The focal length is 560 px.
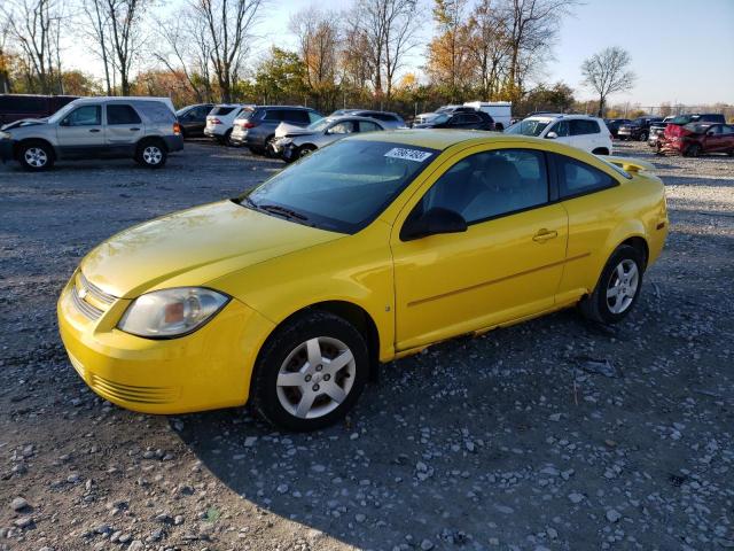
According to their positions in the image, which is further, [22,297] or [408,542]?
[22,297]

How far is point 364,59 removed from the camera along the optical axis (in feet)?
153

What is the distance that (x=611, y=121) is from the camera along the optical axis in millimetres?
42781

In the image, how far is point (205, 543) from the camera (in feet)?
7.77

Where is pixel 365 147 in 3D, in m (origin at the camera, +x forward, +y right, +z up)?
(4.08, -0.01, 0.93)

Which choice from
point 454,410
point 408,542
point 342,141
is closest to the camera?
point 408,542

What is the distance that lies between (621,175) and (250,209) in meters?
3.03

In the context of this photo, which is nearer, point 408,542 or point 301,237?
point 408,542

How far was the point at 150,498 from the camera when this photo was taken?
261cm

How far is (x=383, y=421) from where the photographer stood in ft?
10.8

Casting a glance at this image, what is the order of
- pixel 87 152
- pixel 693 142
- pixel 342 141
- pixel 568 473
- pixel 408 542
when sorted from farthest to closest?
pixel 693 142, pixel 87 152, pixel 342 141, pixel 568 473, pixel 408 542

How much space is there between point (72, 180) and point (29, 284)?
8.46 meters

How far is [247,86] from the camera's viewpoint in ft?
154

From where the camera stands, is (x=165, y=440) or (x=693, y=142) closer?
(x=165, y=440)

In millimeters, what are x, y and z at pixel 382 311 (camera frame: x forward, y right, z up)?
(3199, 88, -205)

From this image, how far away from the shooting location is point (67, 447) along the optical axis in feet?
9.66

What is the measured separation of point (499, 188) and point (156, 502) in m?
2.77

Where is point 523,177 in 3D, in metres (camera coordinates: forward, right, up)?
(3.97, 1.11, 0.69)

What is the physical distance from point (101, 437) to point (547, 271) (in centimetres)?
301

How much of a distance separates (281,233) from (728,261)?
627 cm

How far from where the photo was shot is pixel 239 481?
275 centimetres

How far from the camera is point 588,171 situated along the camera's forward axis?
438cm

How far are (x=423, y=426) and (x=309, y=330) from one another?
3.01 ft
